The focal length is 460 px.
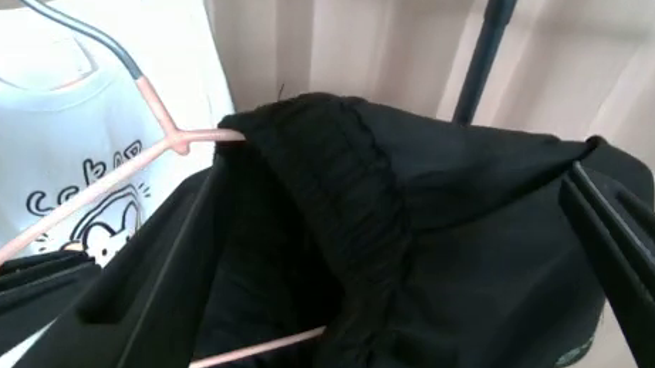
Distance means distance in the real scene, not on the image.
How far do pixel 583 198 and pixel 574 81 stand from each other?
0.640 m

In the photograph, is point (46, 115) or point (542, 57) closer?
point (46, 115)

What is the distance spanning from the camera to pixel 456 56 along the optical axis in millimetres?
662

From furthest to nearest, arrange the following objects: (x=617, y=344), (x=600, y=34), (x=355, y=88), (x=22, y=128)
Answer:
(x=617, y=344)
(x=355, y=88)
(x=600, y=34)
(x=22, y=128)

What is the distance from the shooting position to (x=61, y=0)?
0.481 meters

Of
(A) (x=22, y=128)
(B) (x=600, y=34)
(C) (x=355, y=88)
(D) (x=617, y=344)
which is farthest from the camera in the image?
(D) (x=617, y=344)

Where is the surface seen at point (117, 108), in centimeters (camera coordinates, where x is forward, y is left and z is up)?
(58.9, 25.8, 9.3)

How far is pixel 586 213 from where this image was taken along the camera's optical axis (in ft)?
0.419

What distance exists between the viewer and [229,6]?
704 mm

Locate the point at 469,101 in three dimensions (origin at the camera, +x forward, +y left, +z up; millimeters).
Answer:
(436, -136, 80)

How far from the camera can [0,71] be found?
464 millimetres

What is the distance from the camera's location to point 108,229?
644mm

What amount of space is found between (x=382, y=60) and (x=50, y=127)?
0.458m

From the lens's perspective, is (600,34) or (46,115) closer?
(46,115)

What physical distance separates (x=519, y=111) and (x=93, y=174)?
2.050ft

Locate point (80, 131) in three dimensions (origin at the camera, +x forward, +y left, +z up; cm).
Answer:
(55.4, 28.5, 6.1)

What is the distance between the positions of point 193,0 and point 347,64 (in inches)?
9.55

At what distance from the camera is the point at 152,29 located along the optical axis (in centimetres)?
57.3

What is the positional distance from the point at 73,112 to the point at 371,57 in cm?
41.9

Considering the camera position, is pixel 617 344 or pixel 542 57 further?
pixel 617 344

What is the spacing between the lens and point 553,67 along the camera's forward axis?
66.7cm

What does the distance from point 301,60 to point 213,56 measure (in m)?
0.141

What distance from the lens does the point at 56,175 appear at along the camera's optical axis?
556 mm
